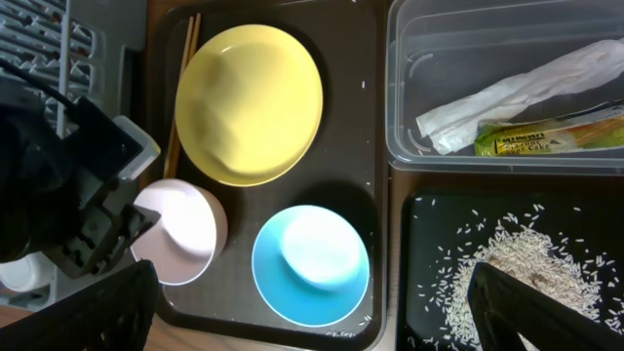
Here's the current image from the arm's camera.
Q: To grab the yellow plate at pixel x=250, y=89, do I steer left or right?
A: left
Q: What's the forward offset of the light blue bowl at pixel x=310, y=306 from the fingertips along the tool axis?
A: 6.8 inches
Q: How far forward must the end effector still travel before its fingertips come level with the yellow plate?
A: 12.4 inches
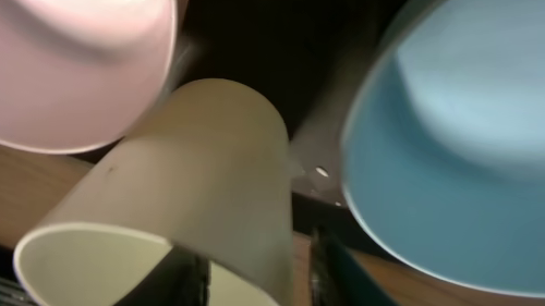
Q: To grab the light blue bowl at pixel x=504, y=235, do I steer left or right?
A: right
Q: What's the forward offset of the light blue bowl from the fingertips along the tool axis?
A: 1.2 inches
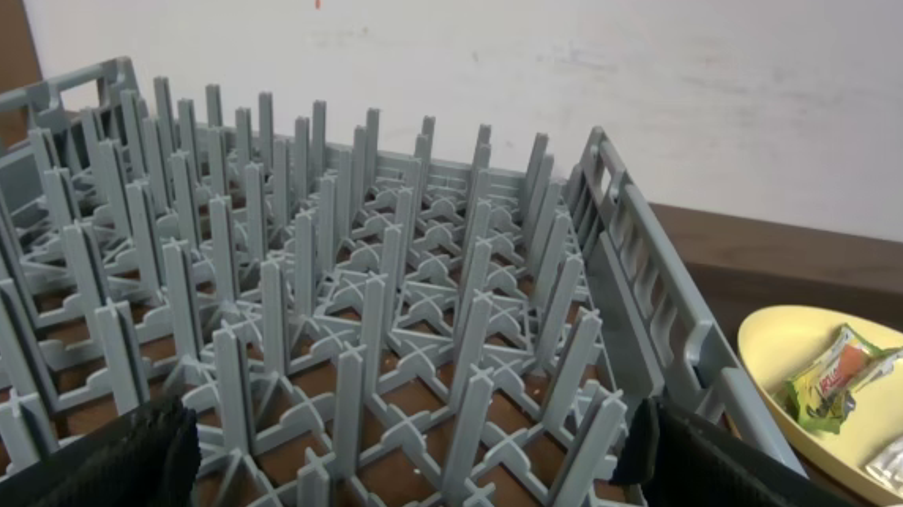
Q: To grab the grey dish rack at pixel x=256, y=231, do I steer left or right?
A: left
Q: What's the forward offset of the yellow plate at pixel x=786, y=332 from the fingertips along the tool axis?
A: 9.8 inches
